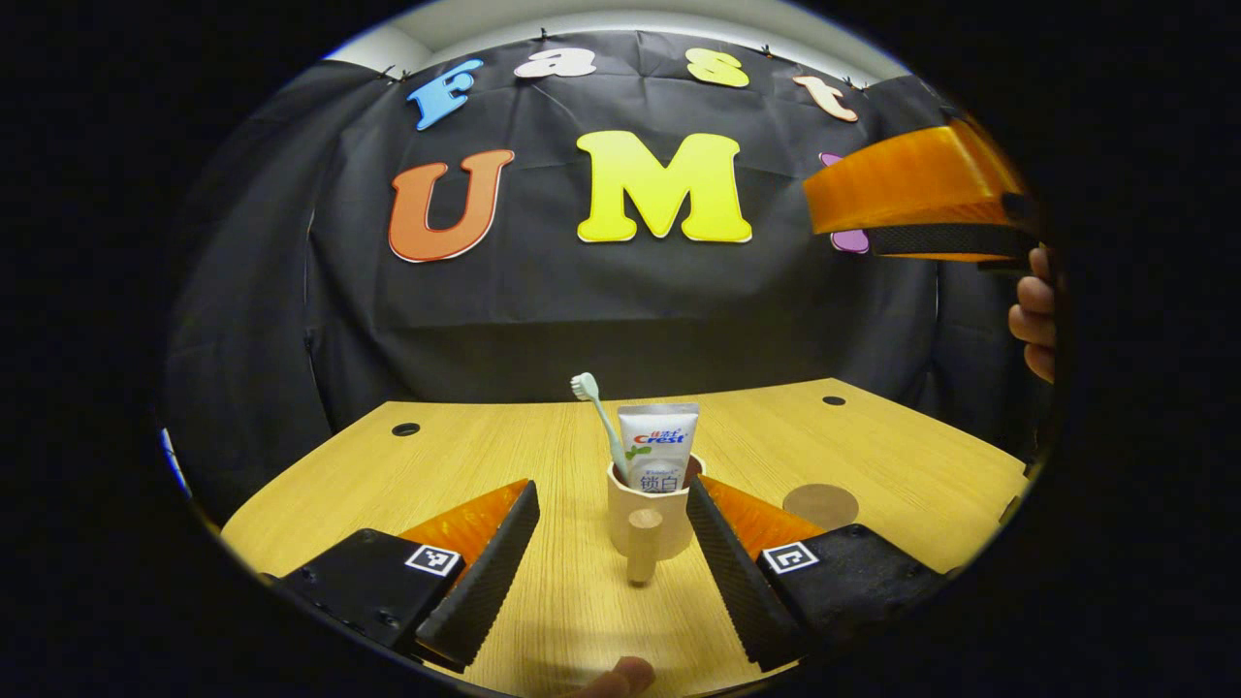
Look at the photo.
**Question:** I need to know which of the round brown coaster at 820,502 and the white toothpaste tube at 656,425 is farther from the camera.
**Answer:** the round brown coaster

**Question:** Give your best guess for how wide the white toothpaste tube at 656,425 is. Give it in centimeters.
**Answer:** 3.8 cm

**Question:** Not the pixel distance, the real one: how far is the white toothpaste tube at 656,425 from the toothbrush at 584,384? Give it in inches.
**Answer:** 2.4 in

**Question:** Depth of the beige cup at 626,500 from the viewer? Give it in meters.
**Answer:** 0.185 m

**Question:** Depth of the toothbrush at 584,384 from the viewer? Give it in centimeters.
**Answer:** 20.1 cm

